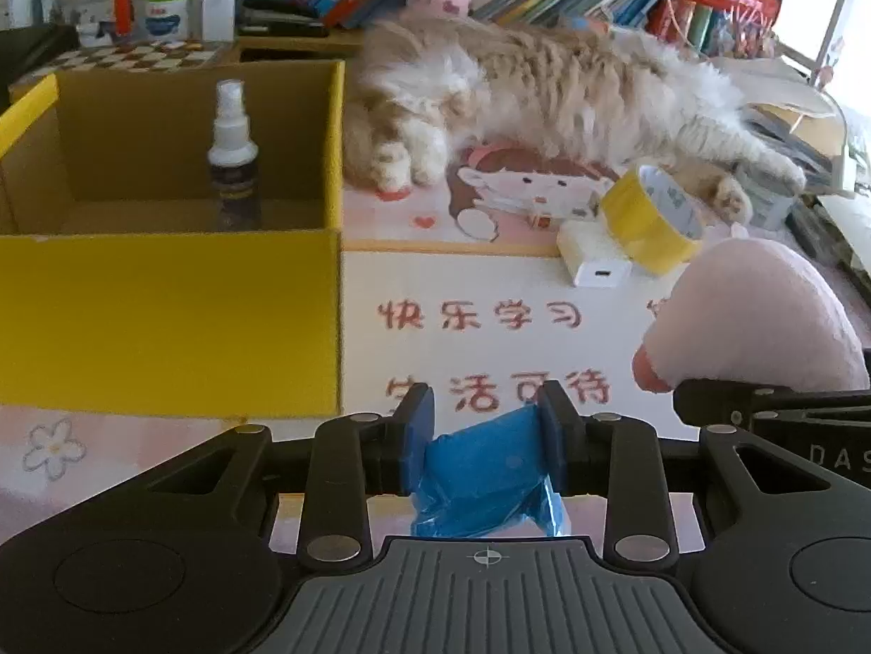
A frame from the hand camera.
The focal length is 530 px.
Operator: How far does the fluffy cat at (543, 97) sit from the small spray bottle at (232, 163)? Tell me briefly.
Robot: About 32.6 cm, straight-line.
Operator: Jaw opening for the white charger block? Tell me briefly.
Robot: Approximately 4.3 cm.
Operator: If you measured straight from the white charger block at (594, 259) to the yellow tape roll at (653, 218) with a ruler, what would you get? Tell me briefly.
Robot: Looks like 5.8 cm.
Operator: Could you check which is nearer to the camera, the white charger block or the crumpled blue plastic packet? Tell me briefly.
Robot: Going with the crumpled blue plastic packet.
